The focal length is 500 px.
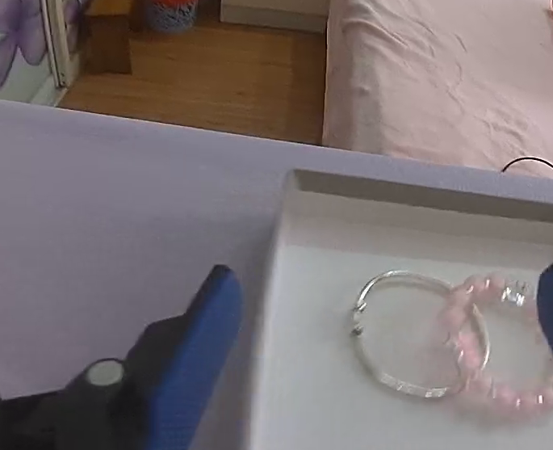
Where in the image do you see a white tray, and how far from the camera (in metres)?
(312, 429), 0.206 metres

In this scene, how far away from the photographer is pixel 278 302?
0.246 m

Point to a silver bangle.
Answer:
(393, 372)

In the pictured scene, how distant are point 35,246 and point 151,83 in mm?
1408

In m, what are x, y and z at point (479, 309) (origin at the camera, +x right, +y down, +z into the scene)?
(0.105, 0.047, 0.246)

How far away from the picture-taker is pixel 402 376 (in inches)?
8.74

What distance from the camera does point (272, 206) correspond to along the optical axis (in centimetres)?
28.9

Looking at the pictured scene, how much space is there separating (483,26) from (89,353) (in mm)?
1226

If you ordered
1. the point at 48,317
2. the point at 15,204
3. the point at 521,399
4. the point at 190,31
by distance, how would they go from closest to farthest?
the point at 521,399, the point at 48,317, the point at 15,204, the point at 190,31

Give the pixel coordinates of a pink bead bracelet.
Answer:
[506,392]

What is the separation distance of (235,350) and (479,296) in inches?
5.07

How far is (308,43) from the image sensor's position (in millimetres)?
1779

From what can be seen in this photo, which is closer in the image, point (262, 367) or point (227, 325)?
point (227, 325)

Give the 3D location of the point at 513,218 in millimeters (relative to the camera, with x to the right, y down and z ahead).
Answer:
(137, -1, 266)

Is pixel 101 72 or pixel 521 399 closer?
pixel 521 399

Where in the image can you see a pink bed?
(474, 57)

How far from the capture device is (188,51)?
168.8 centimetres

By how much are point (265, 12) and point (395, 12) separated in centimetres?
81.0

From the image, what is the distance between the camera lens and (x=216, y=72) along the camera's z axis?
1617 mm

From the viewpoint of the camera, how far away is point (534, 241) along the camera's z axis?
27.0 cm

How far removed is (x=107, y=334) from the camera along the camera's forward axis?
23.0 centimetres
